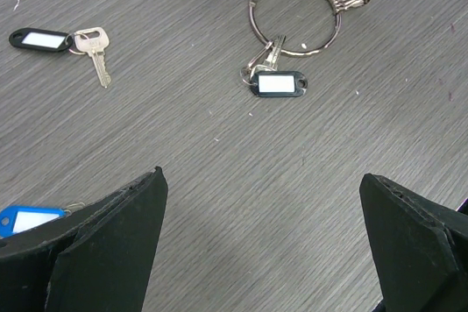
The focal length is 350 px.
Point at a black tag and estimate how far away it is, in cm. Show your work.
Pixel: (33, 39)
Endpoints: (10, 35), (71, 44)
Span in the image = sqrt((71 - 10)^2 + (44 - 35)^2) = 62 px
Physical span ≈ 4.9 cm
Distance = focal length * physical span / span in the image = 350 * 4.9 / 62 = 27.7 cm
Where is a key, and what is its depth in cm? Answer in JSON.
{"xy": [90, 43], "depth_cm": 27.5}
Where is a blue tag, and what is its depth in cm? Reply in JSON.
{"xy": [16, 218], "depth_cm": 23.3}
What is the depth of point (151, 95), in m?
0.272
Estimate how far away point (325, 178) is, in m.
0.272
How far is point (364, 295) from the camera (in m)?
0.252
